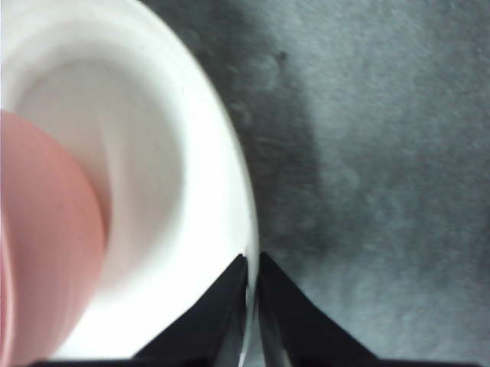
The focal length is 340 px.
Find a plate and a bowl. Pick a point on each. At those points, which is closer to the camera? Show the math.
Plate: at (154, 153), depth: about 14.5 cm
Bowl: at (38, 230), depth: about 11.7 cm
Depths: 11.7 < 14.5
Closer: bowl
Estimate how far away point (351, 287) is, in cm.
12.5
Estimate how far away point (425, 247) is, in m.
0.116
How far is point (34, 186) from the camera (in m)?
0.120
